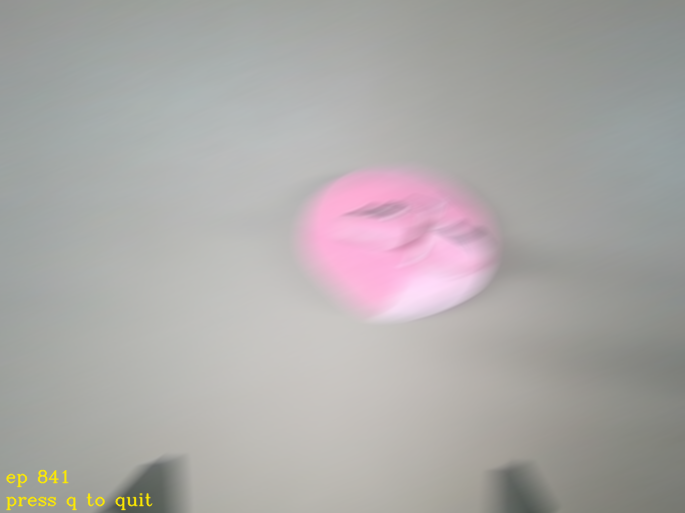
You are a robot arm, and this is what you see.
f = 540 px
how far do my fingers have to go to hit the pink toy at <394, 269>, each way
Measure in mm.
right 31, up 58, forward 317
